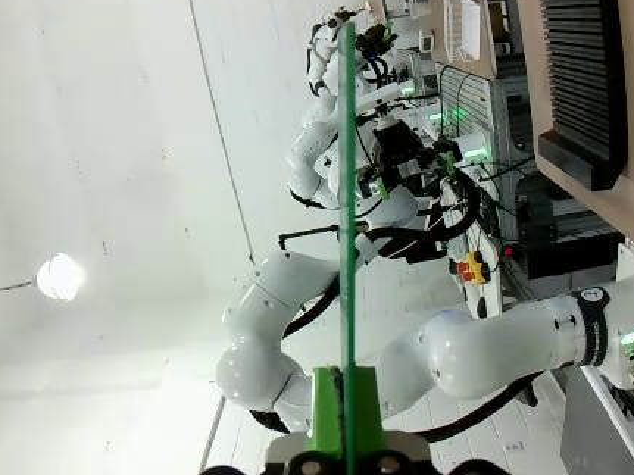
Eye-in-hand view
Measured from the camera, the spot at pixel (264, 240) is 5.50 metres away.
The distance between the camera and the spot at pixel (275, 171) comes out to 5.22 metres.
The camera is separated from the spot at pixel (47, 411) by 4.01 metres.
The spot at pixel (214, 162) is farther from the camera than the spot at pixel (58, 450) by 1.60 metres.
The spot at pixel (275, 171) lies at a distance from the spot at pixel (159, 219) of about 1.32 metres.
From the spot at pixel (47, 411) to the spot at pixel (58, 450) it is 0.58 metres.
